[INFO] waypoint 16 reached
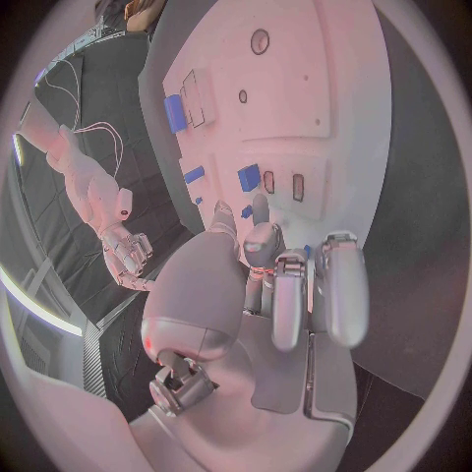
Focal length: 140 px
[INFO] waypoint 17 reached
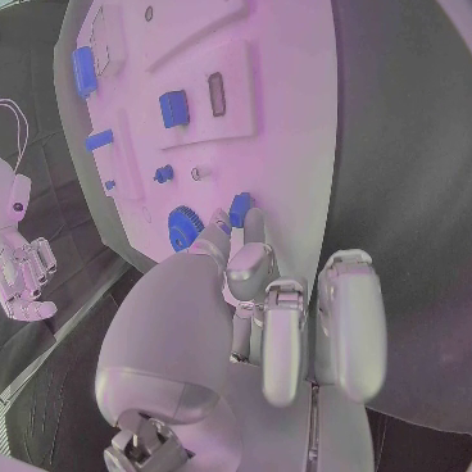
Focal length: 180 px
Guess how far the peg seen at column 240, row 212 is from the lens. ~12.0 centimeters
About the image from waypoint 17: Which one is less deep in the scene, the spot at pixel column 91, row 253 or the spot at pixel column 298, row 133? the spot at pixel column 298, row 133
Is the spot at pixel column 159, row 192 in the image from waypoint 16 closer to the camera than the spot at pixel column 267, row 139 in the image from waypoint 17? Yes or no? no
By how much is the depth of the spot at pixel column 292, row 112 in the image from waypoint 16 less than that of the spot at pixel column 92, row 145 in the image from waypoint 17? 7.8 centimeters
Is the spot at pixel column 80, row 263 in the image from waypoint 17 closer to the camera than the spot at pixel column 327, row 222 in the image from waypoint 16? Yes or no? no
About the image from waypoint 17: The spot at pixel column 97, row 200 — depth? ~40.1 centimeters
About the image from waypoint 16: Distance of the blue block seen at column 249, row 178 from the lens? ~14.2 centimeters
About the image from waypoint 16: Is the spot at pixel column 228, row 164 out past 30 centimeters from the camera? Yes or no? no
